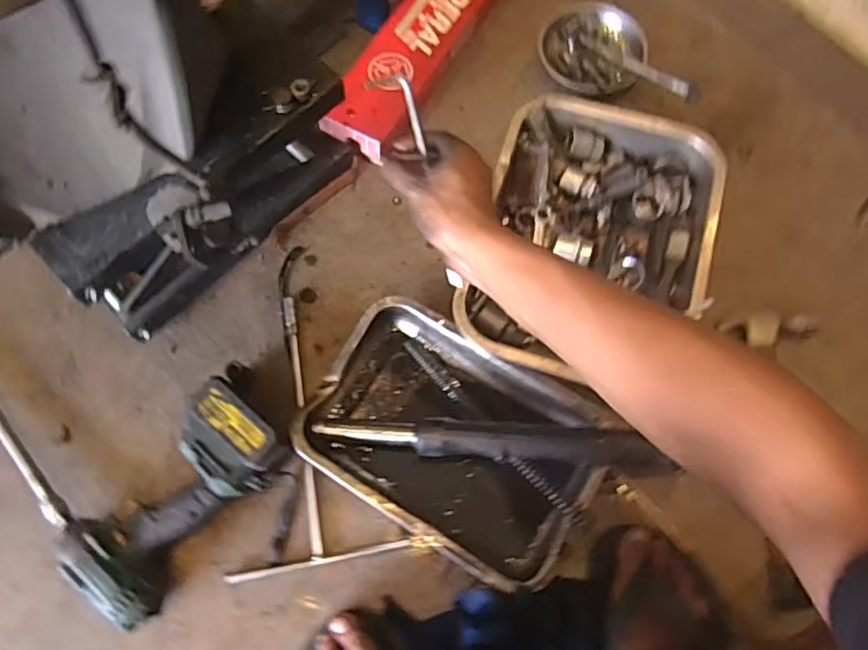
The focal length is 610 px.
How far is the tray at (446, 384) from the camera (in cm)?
66.8
